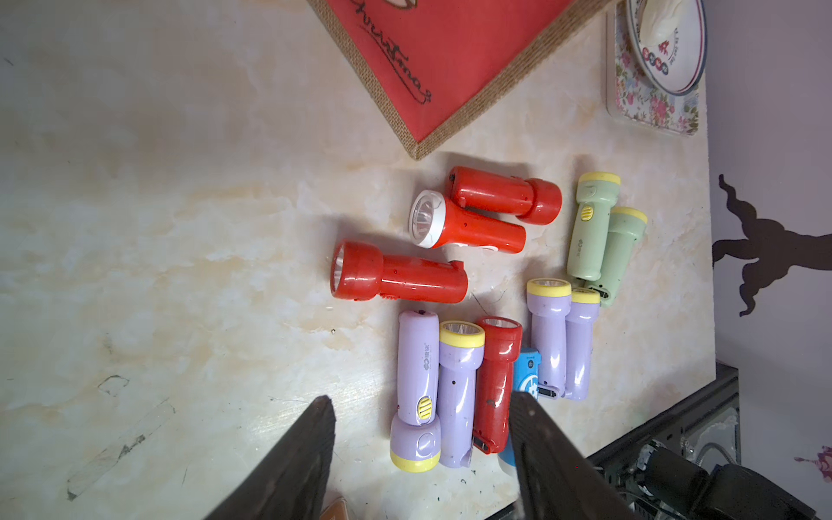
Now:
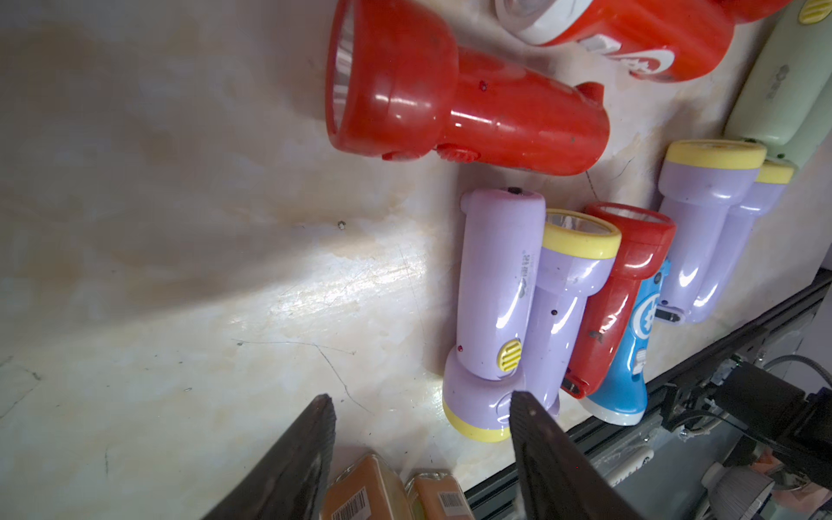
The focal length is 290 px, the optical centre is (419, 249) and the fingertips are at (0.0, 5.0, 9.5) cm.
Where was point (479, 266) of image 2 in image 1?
[404, 352]
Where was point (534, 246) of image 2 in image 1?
[432, 341]
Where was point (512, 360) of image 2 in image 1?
[426, 411]
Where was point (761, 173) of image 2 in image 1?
[574, 298]
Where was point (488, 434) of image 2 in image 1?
[414, 465]
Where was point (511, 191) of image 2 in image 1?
[419, 312]
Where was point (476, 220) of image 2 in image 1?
[402, 328]
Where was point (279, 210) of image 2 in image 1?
[303, 324]
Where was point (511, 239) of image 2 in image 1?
[418, 337]
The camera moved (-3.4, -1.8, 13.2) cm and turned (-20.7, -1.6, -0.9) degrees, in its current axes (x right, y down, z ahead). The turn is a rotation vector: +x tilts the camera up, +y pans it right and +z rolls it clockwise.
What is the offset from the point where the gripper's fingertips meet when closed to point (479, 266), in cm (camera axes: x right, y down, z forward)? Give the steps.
Same point in image 1: (404, 352)
Lens distortion: small
Without the rotation = (404, 352) rotated by (20.7, 1.6, 0.9) degrees = (412, 243)
Disparity in x = 412 − 479 = -67 px
Pixels from centre = 412 − 419 = -7 px
Depth = (focal length × move right − pixels from centre × move ahead) ÷ disparity = (290 × (-3.4) − (-7) × 13.2) ÷ (-67) = (-986 − (-92.4)) ÷ (-67) = -893.6 ÷ (-67) = 13.3 cm
Right of the camera = (x − centre x) × depth ÷ focal length = (479 − 419) × 13.3 ÷ 290 = 2.8 cm
Down from the camera = (y − centre y) × depth ÷ focal length = (266 − 249) × 13.3 ÷ 290 = 0.8 cm
From the fingertips = (right, down, depth) − fingertips = (2.8, 0.8, 13.3) − (0.0, 5.0, 9.5) = (2.8, -4.2, 3.8) cm
Between the fingers? no
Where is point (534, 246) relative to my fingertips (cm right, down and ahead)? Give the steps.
Same point in image 1: (432, 341)
Lens distortion: small
Without the rotation = (432, 341) rotated by (20.7, 1.6, 0.9) degrees = (439, 234)
Disparity in x = 439 − 534 = -95 px
Pixels from centre = 439 − 419 = 20 px
Depth = (focal length × move right − pixels from centre × move ahead) ÷ disparity = (290 × (-3.4) − 20 × 13.2) ÷ (-95) = (-986 − 264) ÷ (-95) = -1250 ÷ (-95) = 13.2 cm
Right of the camera = (x − centre x) × depth ÷ focal length = (534 − 419) × 13.2 ÷ 290 = 5.2 cm
Down from the camera = (y − centre y) × depth ÷ focal length = (246 − 249) × 13.2 ÷ 290 = -0.1 cm
From the fingertips = (right, down, depth) − fingertips = (5.2, -0.1, 13.2) − (0.0, 5.0, 9.5) = (5.2, -5.1, 3.7) cm
Between the fingers? no
